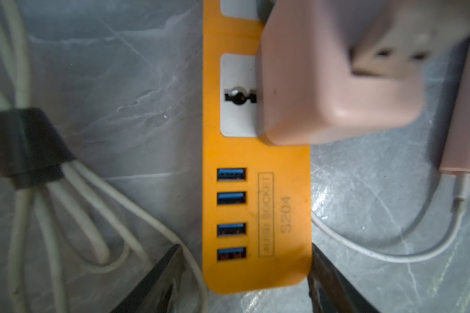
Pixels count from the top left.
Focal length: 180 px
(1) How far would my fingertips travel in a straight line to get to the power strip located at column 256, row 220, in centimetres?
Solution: 2.8 centimetres
